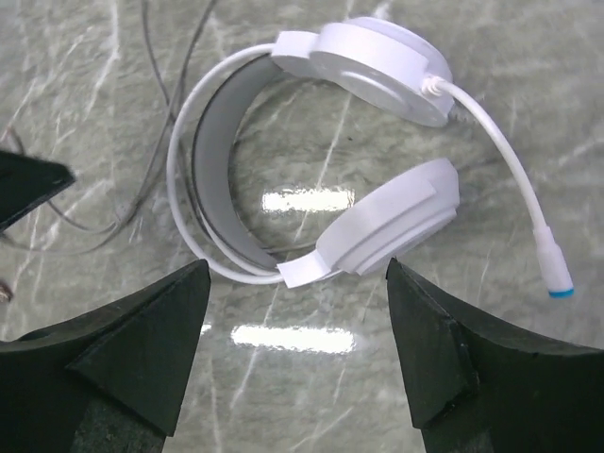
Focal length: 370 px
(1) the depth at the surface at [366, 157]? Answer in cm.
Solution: Approximately 29.7 cm.
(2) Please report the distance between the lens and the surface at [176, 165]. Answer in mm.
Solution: It's roughly 348 mm from the lens.
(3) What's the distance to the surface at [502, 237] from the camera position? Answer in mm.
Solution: Looks like 266 mm.
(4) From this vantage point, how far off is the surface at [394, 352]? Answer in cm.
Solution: Around 28.6 cm.
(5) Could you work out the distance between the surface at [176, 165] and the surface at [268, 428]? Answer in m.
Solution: It's about 0.249 m.
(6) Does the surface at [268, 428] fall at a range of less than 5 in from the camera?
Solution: No
